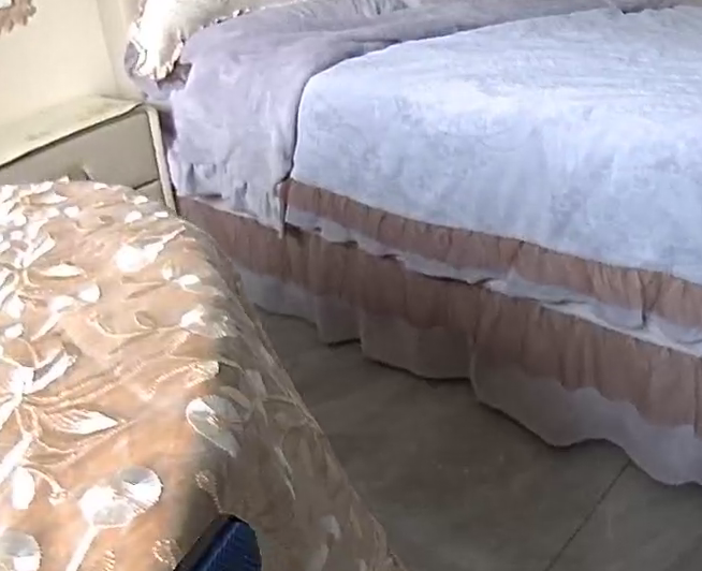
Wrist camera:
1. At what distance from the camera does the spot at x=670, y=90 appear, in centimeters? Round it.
I'd say 73cm.
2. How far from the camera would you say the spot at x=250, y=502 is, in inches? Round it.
Roughly 8in from the viewpoint.
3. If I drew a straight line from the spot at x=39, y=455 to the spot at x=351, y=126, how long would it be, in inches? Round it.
Roughly 32in in a straight line.
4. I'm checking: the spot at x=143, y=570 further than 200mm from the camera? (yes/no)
no
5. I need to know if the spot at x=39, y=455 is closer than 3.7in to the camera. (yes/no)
no
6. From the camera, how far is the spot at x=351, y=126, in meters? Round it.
I'd say 0.94m.
